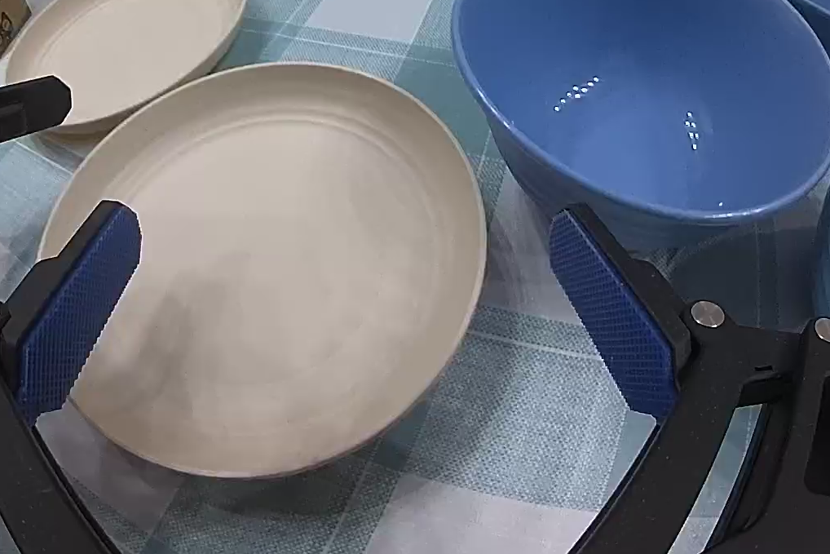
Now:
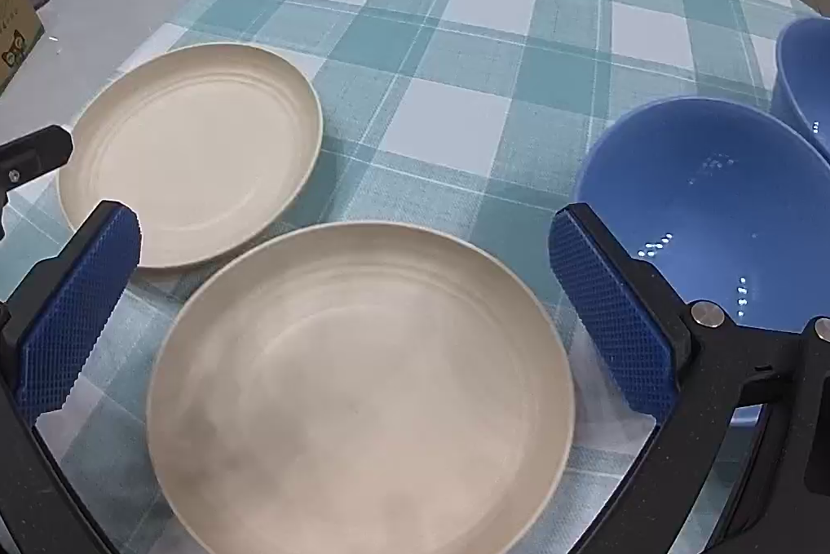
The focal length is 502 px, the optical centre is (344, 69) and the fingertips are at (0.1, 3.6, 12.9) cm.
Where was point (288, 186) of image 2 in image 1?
[208, 58]
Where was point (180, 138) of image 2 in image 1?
[121, 34]
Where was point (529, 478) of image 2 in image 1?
[438, 329]
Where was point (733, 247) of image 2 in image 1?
[683, 84]
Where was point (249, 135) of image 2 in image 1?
[184, 23]
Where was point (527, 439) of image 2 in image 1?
[436, 285]
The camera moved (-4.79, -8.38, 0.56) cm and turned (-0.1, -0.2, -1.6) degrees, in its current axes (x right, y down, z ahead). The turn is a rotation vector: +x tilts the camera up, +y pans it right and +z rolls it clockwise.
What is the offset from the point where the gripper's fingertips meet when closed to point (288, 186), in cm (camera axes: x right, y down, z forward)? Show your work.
Same point in image 1: (208, 58)
Lens distortion: small
Without the rotation = (208, 58) rotated by (0.1, 0.2, 1.6) degrees = (210, 53)
Shift in y = 53 - 186 = -133 px
Pixels from centre = 53 - 69 = -16 px
Depth = (focal length * move down - pixels from centre * move ahead) / shift = (502 * (-8.38) - (-16) * 0.56) / (-133) = (-4206.76 - (-8.96)) / (-133) = -4197.8 / (-133) = 31.6 cm
Right of the camera ~ -3.6 cm
Down from the camera ~ 7.5 cm
Offset = (right, down, depth) - fingertips = (-3.6, 7.5, 31.6) - (0.1, 3.6, 12.9) = (-3.7, 3.9, 18.7) cm
Between the fingers? no
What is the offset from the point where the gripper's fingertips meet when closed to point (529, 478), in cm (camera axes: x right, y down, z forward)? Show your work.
Same point in image 1: (438, 329)
Lens distortion: too large to triangulate
Estimated depth ~ 15.1 cm
Right of the camera ~ 8.0 cm
Down from the camera ~ 17.7 cm
Offset = (right, down, depth) - fingertips = (8.0, 17.7, 15.1) - (0.1, 3.6, 12.9) = (7.9, 14.1, 2.2) cm
Between the fingers? no
